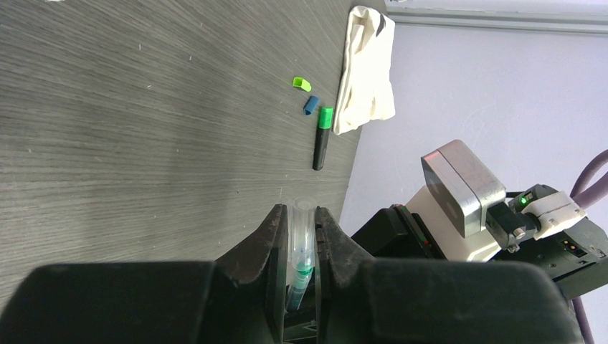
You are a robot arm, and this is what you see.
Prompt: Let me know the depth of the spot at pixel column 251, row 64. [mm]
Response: 301mm

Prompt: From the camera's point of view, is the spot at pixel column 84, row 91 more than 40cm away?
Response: no

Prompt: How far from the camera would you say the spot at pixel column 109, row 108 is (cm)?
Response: 18.4cm

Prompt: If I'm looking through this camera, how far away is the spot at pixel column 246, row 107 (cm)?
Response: 31.0cm

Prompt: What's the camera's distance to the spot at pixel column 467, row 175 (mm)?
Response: 156mm

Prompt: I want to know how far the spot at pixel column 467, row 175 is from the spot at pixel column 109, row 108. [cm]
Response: 20.5cm

